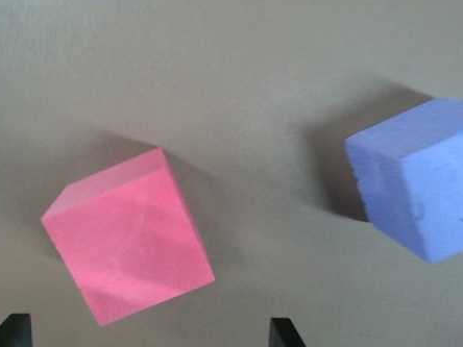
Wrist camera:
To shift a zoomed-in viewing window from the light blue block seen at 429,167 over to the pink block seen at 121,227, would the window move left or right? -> left
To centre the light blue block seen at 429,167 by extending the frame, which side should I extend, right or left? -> right
